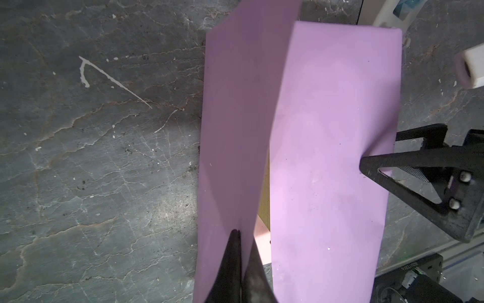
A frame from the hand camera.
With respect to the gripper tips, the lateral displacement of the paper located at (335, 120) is 8.5 cm to the right.
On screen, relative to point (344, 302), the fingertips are higher.
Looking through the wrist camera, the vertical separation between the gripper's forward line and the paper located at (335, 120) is 3.8 cm up.
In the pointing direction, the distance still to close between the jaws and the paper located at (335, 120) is 8.1 cm.
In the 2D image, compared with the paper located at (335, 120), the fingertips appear lower.
